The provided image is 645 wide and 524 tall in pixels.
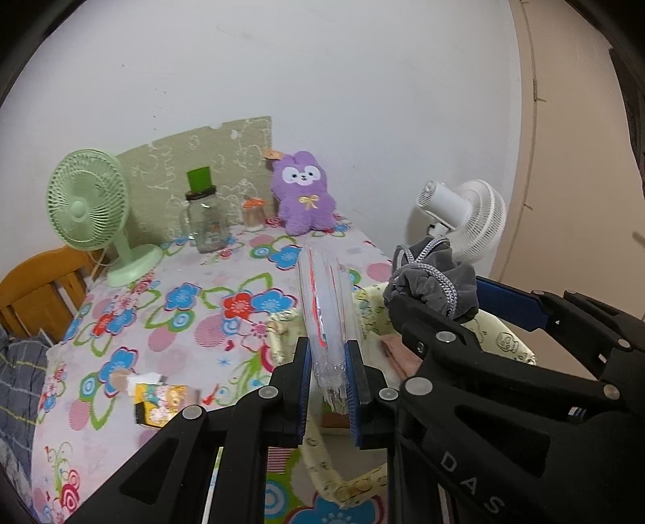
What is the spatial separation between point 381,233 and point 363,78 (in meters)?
0.518

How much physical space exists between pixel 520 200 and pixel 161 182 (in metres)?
1.359

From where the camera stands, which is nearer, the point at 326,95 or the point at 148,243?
the point at 326,95

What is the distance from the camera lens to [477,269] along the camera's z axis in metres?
1.115

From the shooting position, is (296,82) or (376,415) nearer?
(376,415)

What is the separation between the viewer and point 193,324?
1.107 feet

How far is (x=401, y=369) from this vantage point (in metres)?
0.209

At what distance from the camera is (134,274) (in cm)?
44.2

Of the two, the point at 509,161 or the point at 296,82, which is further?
the point at 509,161

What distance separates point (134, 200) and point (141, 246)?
13.1 centimetres

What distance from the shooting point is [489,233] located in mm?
567

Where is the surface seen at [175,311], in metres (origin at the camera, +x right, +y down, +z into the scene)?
(-0.252, 0.051, 0.362)

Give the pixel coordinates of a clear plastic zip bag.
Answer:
[325,306]

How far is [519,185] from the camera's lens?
80.7 cm

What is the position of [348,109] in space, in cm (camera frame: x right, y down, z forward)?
(6.2, -47.2, 56.1)

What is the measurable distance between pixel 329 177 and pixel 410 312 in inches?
25.00

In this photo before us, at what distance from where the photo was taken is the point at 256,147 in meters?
0.551

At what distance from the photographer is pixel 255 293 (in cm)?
39.5
